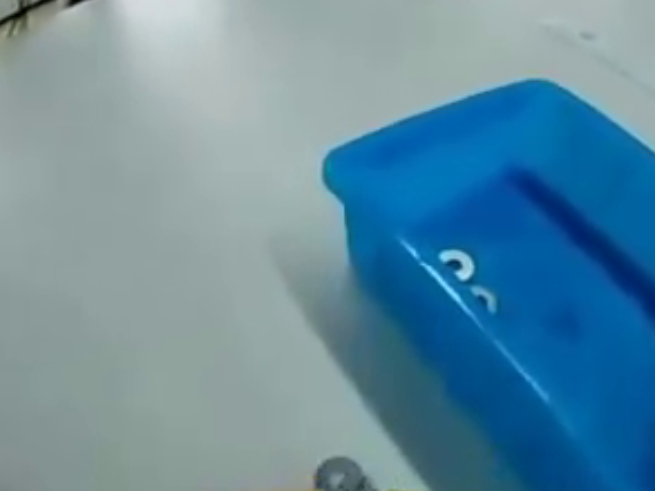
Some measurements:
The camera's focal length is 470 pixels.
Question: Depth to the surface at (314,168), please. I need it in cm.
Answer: 24.1 centimetres, roughly.

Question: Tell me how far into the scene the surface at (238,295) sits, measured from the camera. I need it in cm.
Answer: 19.2 centimetres from the camera.

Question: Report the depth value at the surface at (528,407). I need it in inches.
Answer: Approximately 4.3 inches.

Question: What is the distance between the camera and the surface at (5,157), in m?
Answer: I'd say 0.286 metres.

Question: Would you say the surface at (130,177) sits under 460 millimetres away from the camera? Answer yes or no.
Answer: Yes

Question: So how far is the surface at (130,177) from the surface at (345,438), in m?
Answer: ~0.186 metres

